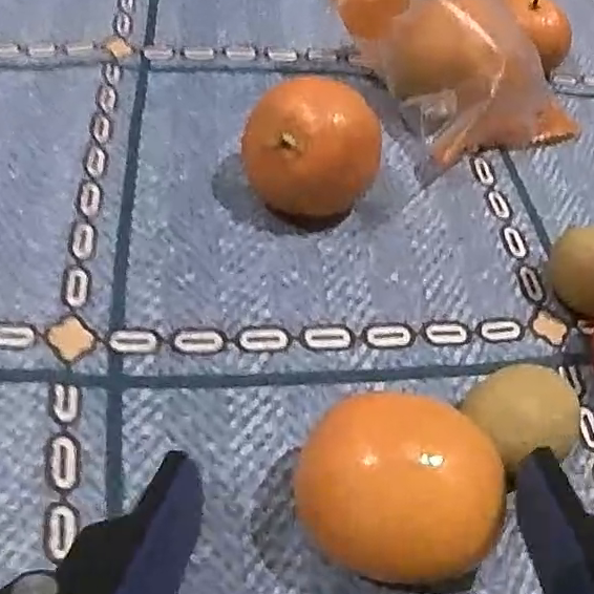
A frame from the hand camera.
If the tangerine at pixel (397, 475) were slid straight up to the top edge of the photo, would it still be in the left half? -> no
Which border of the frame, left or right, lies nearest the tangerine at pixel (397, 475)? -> right
